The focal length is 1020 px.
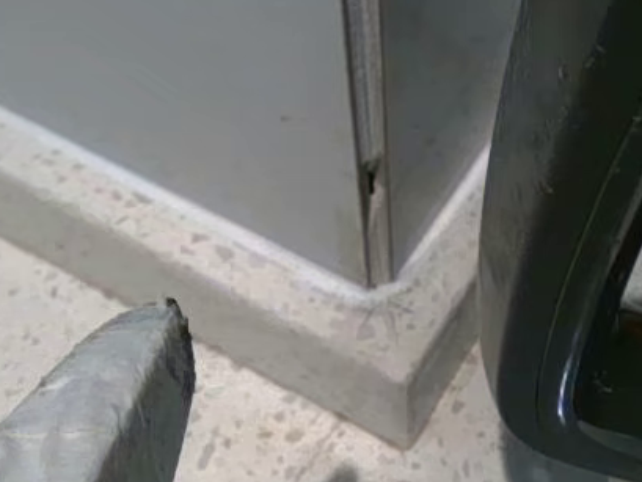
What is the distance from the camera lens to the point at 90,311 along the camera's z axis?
0.295 m

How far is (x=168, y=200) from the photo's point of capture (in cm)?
26.0

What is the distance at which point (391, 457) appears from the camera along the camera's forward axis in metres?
0.260

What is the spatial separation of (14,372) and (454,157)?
5.18 inches

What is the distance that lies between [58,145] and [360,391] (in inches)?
3.82

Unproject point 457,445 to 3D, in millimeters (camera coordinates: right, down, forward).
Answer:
(36, 53, 260)

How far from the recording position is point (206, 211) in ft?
0.840

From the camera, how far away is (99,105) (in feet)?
0.804

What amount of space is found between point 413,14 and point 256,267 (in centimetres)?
8.7

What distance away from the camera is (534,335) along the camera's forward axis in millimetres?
128

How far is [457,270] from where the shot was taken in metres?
0.244

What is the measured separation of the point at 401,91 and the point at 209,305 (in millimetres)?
92

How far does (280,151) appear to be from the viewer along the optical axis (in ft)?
0.701

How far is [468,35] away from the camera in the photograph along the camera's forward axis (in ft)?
0.697

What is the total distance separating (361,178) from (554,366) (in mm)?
80

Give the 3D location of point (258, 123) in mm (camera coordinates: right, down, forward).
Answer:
(-11, -22, 210)

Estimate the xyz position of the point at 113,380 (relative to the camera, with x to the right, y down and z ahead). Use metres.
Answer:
(-0.021, 0.015, 0.109)

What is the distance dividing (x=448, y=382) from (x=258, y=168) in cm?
8.2
